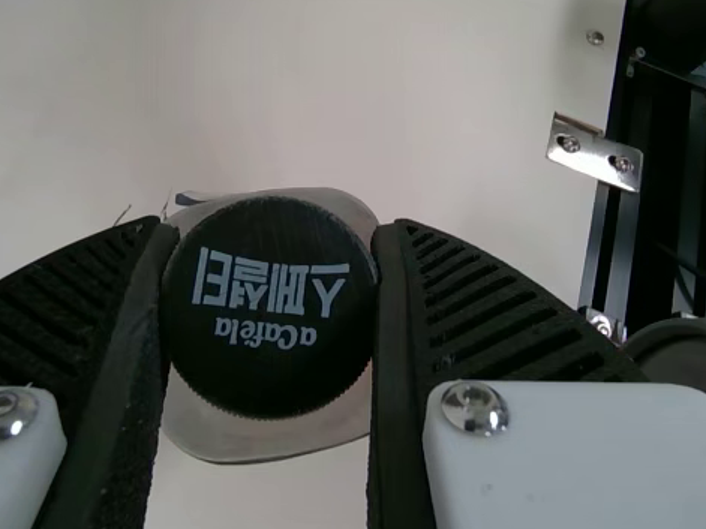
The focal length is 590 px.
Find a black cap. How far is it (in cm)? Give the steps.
Location: (267, 303)
Edges: (262, 416), (273, 196)
Apparent size = sqrt((273 - 262)^2 + (416 - 196)^2) = 220 px
True size: about 3.9 cm
Depth = focal length * true size / apparent size = 590 * 3.9 / 220 = 10.5 cm
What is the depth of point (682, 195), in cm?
40.9
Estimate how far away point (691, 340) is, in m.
0.25
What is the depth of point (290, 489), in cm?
30.3
